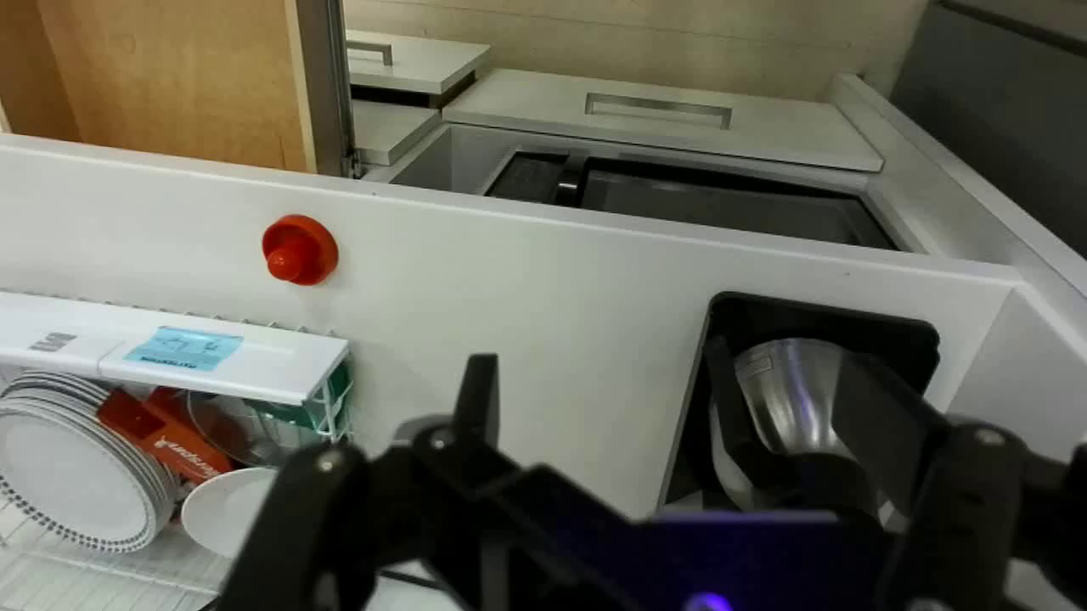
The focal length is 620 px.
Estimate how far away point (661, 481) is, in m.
0.772
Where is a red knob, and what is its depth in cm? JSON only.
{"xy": [300, 243], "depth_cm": 63.5}
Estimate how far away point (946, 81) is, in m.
1.104
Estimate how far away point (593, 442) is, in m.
0.753
